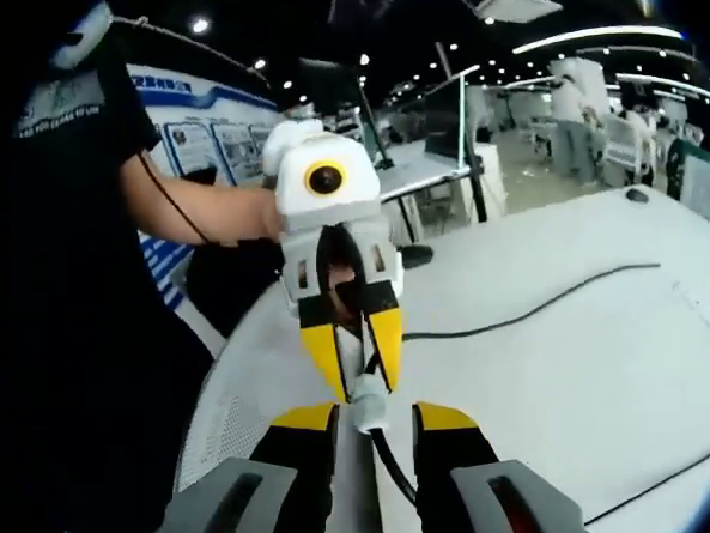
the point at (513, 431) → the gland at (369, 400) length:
20cm
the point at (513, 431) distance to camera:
18cm
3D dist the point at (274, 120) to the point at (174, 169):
243cm
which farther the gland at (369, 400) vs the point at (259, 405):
the point at (259, 405)
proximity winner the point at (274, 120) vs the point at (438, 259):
the point at (438, 259)
